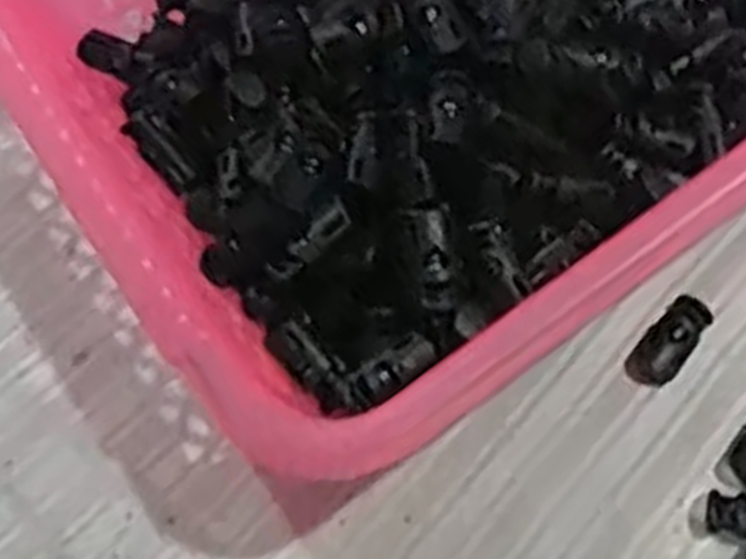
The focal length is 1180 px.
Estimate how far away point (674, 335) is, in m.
0.356
